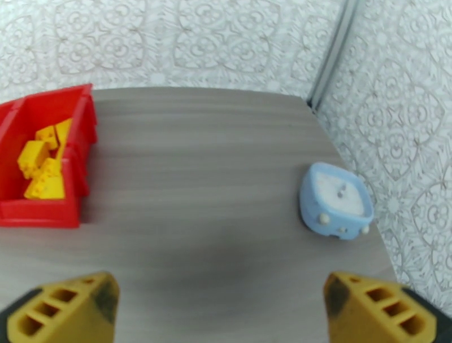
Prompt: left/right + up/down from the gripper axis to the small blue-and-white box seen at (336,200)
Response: Right by 123 mm, down by 53 mm.

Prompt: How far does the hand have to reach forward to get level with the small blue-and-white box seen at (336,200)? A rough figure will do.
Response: 143 mm.

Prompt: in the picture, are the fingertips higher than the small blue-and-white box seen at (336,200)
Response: No.

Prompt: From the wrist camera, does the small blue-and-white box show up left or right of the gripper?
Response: Right.

